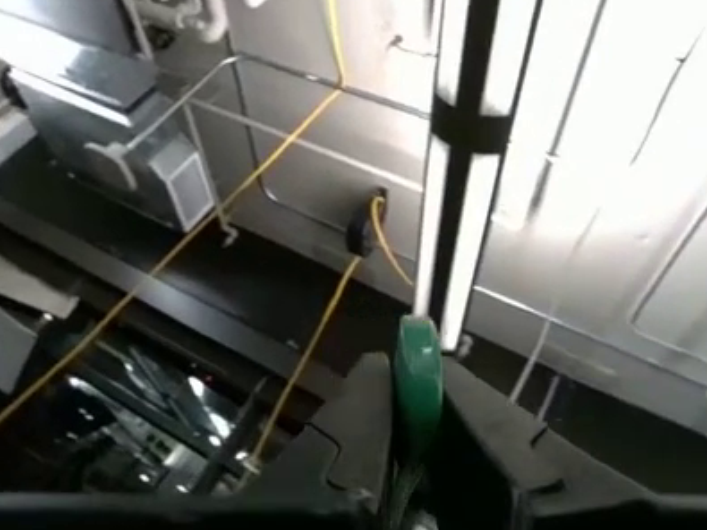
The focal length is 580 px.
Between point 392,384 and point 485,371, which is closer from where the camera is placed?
point 392,384

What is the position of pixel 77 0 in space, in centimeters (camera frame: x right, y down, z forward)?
(-125.4, -119.9, 260.0)

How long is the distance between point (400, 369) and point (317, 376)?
3.406m

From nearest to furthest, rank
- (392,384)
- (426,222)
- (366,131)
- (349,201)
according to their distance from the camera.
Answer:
(392,384), (426,222), (366,131), (349,201)

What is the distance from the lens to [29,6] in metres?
2.813

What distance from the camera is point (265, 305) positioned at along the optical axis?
3.653 m

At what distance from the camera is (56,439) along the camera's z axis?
358.5 cm

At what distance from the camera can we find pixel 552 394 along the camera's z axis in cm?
328.5

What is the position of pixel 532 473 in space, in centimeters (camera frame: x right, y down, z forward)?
(1.9, 2.2, 6.0)

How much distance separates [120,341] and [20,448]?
0.897m

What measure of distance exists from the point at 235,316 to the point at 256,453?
2.784 feet

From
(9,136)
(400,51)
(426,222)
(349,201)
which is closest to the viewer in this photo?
(426,222)

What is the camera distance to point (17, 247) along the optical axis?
378.9cm

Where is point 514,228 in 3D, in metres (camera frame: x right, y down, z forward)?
(0.734, -0.167, 2.673)

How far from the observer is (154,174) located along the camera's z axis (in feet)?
10.236

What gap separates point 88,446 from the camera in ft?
11.750

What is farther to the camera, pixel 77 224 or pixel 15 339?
pixel 77 224

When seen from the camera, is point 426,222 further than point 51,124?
No

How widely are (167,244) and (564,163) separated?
258.6cm

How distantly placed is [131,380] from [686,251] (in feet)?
10.297

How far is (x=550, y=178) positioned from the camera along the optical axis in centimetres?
236.1

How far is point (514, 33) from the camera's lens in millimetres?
1188

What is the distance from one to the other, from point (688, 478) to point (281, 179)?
271.5cm
